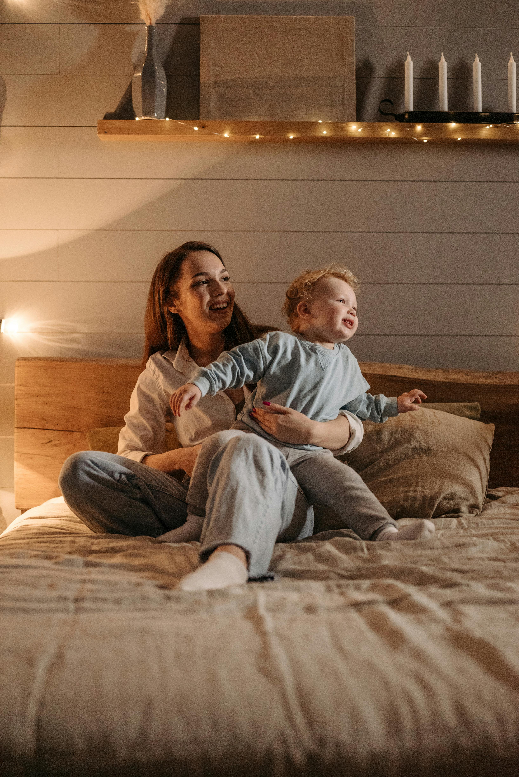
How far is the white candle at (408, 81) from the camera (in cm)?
198.3
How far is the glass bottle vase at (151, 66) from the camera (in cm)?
200.4
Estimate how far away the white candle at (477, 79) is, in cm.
199.4
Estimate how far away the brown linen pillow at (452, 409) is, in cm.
173.4
